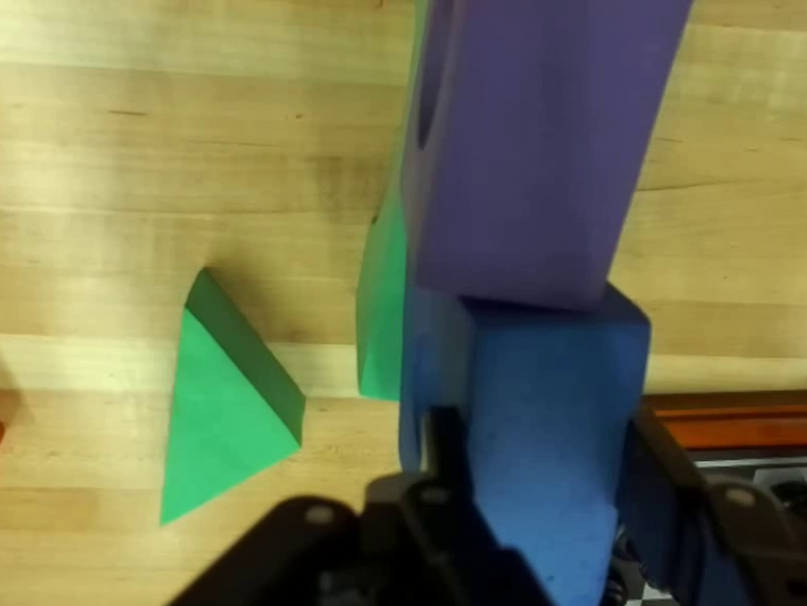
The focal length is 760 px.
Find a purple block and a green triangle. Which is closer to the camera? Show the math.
Purple block: pixel (541, 76), depth ≈ 12.4 cm
Green triangle: pixel (235, 429), depth ≈ 29.4 cm
Depths: 12.4 < 29.4
Answer: purple block
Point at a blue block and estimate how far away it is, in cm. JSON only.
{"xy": [536, 368], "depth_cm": 14.6}
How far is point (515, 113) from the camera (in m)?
0.128
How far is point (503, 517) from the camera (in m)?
0.159
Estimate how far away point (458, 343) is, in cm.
15.2
